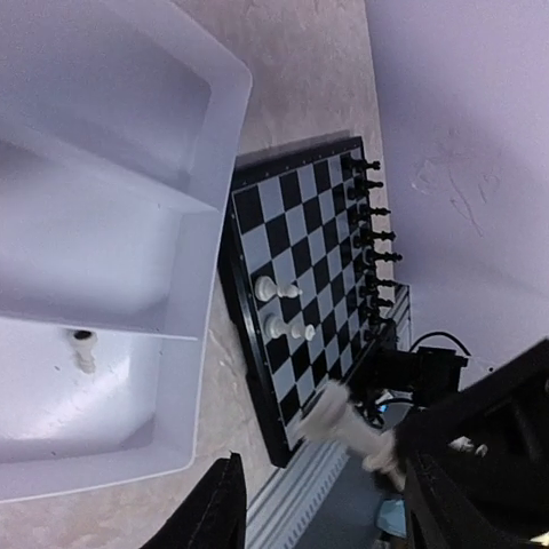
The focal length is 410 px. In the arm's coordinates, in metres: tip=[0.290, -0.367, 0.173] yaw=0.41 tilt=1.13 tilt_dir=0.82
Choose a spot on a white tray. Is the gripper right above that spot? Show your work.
White tray: at (97, 111)
Spot straight below the gripper: (39, 368)
Gap right in the picture ≈ 0.040 m
Gap up in the picture ≈ 0.136 m
Picture right, in the arm's axes = (cos(yaw), sin(yaw)) = (cos(0.41), sin(0.41)) = (0.917, 0.399)
Picture up, in the arm's axes = (-sin(yaw), cos(yaw)) = (-0.399, 0.917)
Move = gap right × picture right + gap up × picture up = 0.040 × (0.917, 0.399) + 0.136 × (-0.399, 0.917) = (-0.018, 0.141) m
Target = tip + move = (0.290, -0.367) + (-0.018, 0.141) = (0.272, -0.226) m
Distance to move = √((-0.018)² + 0.141²) = 0.142 m
Lined up (within 0.02 m)? 0.142 ≥ 0.02, so no
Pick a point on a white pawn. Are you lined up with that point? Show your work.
White pawn: at (265, 288)
Spot straight below the gripper: (39, 368)
Gap right in the picture ≈ 0.176 m
Gap up in the picture ≈ 0.023 m
Picture right, in the arm's axes = (cos(yaw), sin(yaw)) = (cos(0.41), sin(0.41)) = (0.917, 0.399)
Picture up, in the arm's axes = (-sin(yaw), cos(yaw)) = (-0.399, 0.917)
Move = gap right × picture right + gap up × picture up = 0.176 × (0.917, 0.399) + 0.023 × (-0.399, 0.917) = (0.152, 0.091) m
Target = tip + move = (0.290, -0.367) + (0.152, 0.091) = (0.442, -0.276) m
Distance to move = √(0.152² + 0.091²) = 0.177 m
Lined up (within 0.02 m)? 0.177 ≥ 0.02, so no
